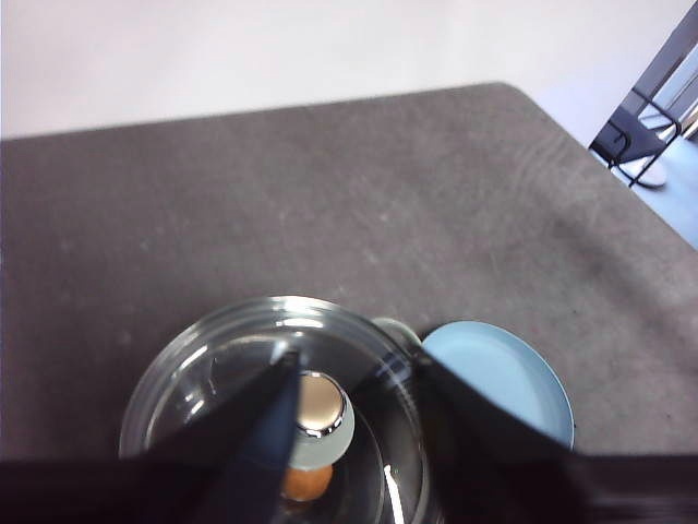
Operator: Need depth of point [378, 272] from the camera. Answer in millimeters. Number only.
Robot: 671
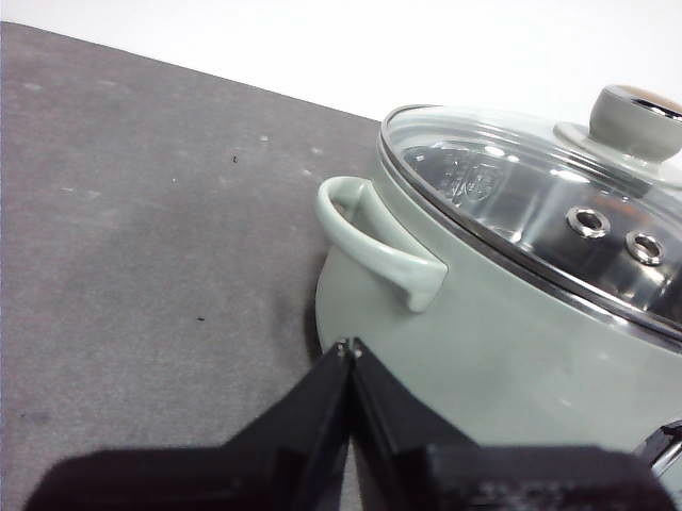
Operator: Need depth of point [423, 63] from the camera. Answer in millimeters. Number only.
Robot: 736
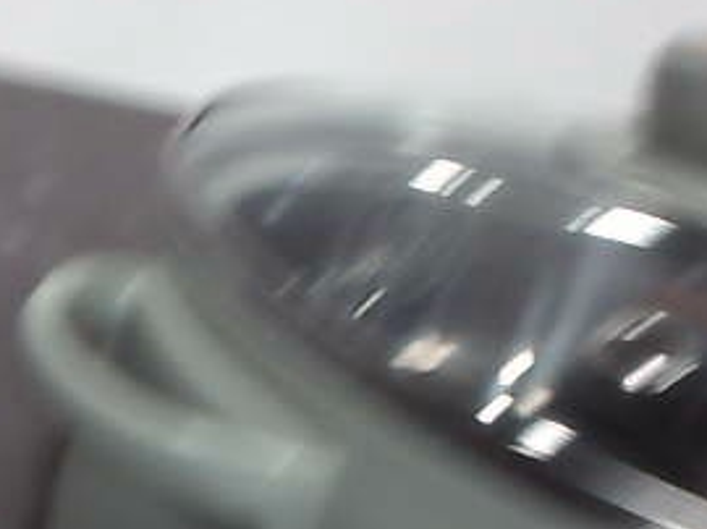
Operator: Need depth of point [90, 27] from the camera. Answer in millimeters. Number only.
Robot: 755
